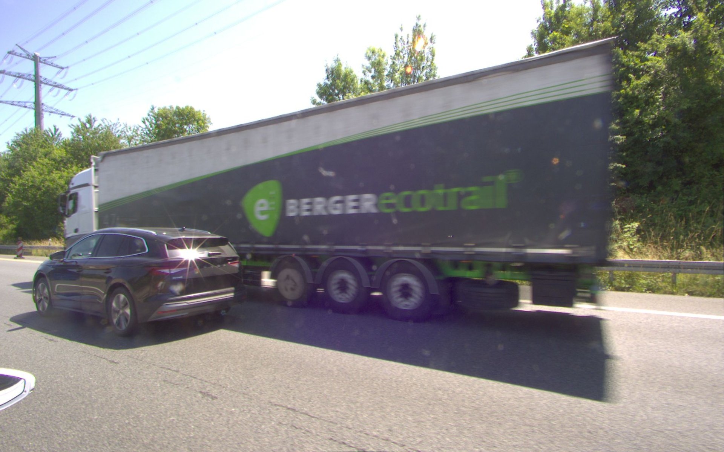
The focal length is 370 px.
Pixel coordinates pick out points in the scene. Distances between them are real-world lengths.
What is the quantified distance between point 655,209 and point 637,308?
8.06 meters

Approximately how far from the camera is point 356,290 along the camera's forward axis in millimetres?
7020

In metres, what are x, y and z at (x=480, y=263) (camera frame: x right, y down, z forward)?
(1.77, 0.45, 5.57)

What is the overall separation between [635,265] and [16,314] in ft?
34.4

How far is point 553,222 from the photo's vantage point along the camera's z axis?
5156mm

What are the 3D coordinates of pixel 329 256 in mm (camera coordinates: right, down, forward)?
(-650, 438, 7172)

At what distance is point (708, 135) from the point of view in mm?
13628

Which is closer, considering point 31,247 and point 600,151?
point 600,151

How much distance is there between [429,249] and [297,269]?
2.88m

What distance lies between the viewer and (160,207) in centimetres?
1002

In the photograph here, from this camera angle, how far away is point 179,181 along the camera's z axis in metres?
9.60

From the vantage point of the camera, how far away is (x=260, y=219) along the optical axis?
316 inches

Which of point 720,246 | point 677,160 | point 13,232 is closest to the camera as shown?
point 720,246

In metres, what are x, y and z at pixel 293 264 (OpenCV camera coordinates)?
(-1.43, 0.63, 7.67)

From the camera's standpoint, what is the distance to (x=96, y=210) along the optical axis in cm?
1196

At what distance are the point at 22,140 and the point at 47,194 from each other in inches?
929

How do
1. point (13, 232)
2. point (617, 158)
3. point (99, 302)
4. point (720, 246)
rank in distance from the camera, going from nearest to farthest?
point (617, 158), point (99, 302), point (720, 246), point (13, 232)

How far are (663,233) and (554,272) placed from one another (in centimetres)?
953

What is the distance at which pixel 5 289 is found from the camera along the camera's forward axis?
10.3 metres

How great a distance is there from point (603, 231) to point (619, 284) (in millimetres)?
948

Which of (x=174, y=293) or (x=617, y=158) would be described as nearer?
(x=617, y=158)

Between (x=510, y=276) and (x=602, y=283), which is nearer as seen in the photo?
(x=602, y=283)

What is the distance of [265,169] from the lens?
314 inches
